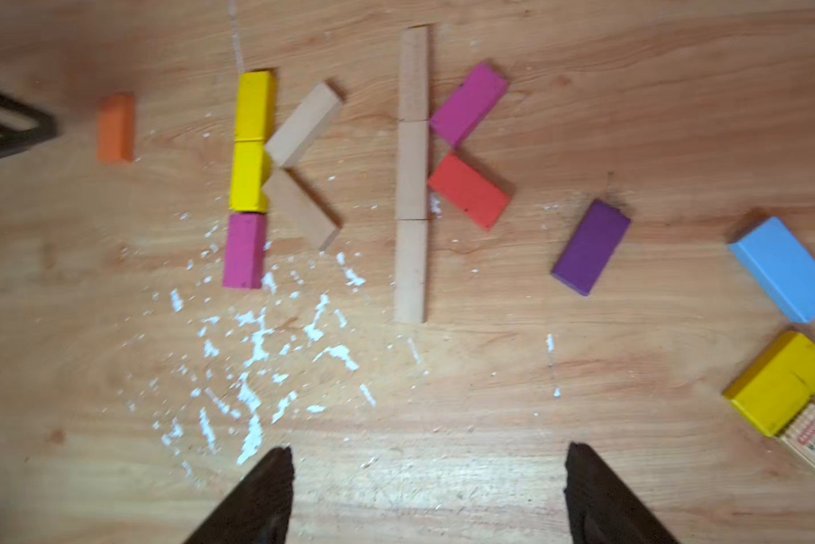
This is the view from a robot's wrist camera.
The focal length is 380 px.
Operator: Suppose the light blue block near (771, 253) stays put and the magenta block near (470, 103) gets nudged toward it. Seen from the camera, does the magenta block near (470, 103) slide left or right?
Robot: right
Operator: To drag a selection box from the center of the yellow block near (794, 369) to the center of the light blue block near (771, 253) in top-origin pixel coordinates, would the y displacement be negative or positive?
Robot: negative
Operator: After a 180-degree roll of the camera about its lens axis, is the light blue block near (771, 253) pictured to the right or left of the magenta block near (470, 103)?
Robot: left
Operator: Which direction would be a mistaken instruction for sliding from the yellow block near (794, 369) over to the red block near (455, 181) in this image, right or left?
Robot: right
